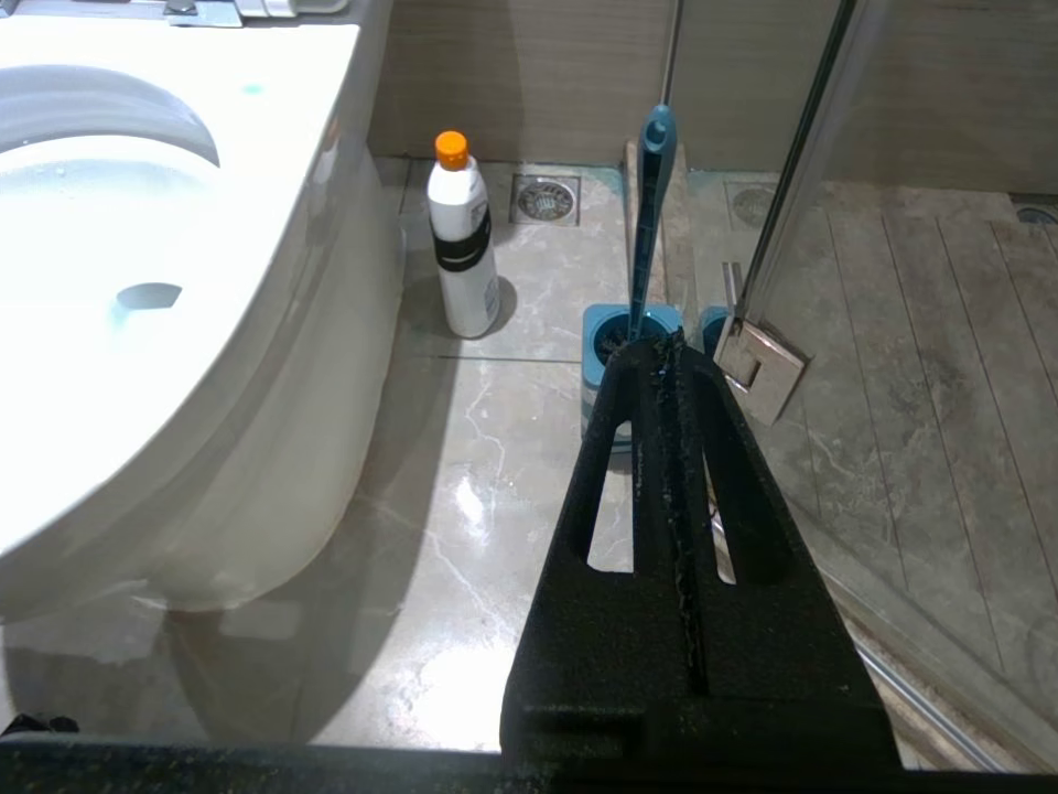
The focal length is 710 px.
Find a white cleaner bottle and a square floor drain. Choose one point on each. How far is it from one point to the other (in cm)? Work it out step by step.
White cleaner bottle: at (457, 196), depth ≈ 66.2 cm
Square floor drain: at (546, 194), depth ≈ 93.1 cm
Difference in the image plane ≈ 10.2 cm
Depth difference = 93.1 − 66.2 = 26.9 cm
Distance = √(difference in the image plane² + depth difference²) = √(10.2² + 26.9²) = 28.8 cm
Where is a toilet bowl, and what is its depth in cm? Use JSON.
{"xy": [143, 238], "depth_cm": 61.6}
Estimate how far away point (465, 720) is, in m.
0.618
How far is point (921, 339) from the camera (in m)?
0.401
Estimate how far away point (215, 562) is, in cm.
55.3
